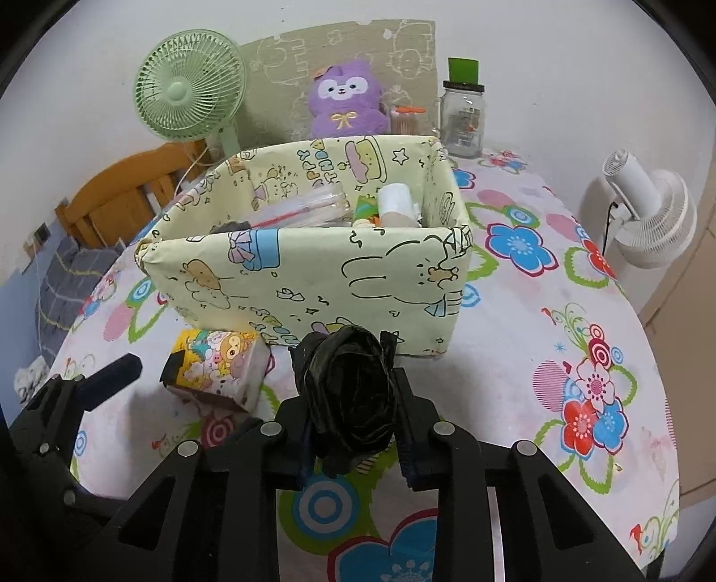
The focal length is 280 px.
spatial distance the jar at (x=463, y=117) to the crumpled black plastic bag at (x=349, y=394) = 18.7 in
the flowered tablecloth at (x=559, y=313) distance from viewpoint = 7.2 in
camera range to the yellow cartoon-print box at (x=313, y=278) = 5.0 in
